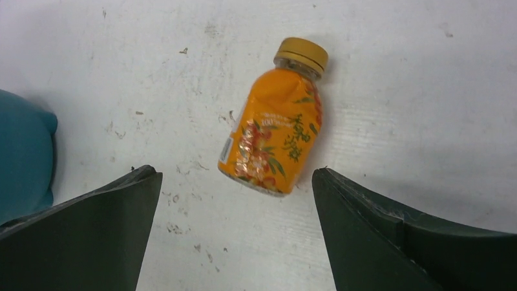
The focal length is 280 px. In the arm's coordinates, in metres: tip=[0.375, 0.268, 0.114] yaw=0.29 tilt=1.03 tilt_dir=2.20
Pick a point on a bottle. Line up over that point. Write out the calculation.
Bottle: pixel (276, 134)
Going straight down, the gripper lands at: (271, 168)
Gap right in the image ≈ 0.003 m
Gap up in the image ≈ 0.024 m
Image right, in the arm's axes = (cos(yaw), sin(yaw)) = (cos(0.29), sin(0.29)) = (0.958, 0.286)
Image up, in the arm's axes = (-sin(yaw), cos(yaw)) = (-0.286, 0.958)
Move = gap right · image right + gap up · image up = 0.003 · (0.958, 0.286) + 0.024 · (-0.286, 0.958) = (-0.004, 0.024) m
Target = tip + move = (0.375, 0.268) + (-0.004, 0.024) = (0.371, 0.292) m
Distance to move = √((-0.004)² + 0.024²) = 0.024 m
Lined up already (within 0.02 m)? 0.024 ≥ 0.02, so no
